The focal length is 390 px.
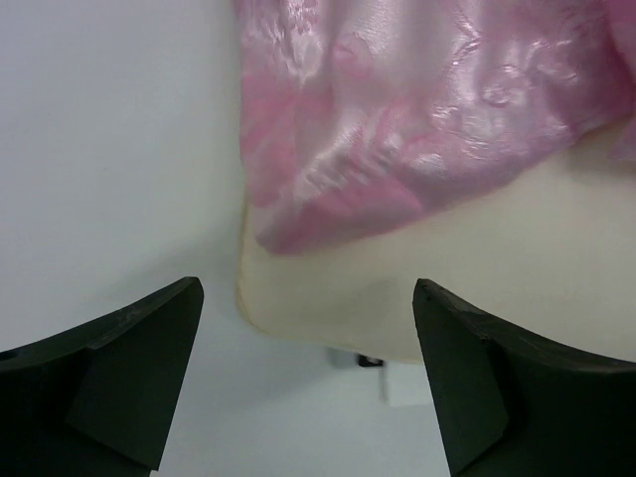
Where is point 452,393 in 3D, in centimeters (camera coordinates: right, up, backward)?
(3.7, -4.2, -10.8)

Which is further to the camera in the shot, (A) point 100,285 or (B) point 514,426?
(A) point 100,285

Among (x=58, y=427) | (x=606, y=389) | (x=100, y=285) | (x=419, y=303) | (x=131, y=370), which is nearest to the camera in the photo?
(x=606, y=389)

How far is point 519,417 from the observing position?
7.2 cm

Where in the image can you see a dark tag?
(370, 360)

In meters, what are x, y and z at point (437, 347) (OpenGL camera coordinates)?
(0.036, -0.032, -0.121)

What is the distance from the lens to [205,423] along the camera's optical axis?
28.9cm

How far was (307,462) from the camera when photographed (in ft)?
0.910

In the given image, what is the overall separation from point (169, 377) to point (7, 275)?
0.861 ft

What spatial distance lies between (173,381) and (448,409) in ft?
0.281

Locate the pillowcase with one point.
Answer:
(417, 109)

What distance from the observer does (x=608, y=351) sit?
0.782 ft

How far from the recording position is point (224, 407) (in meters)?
0.284

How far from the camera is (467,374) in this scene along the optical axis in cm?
9.7

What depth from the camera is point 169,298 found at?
0.400ft

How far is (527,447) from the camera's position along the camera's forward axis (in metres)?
0.072

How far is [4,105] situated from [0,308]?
154mm

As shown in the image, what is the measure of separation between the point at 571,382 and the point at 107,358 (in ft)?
0.297

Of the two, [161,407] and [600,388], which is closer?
[600,388]

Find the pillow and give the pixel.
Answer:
(447,288)
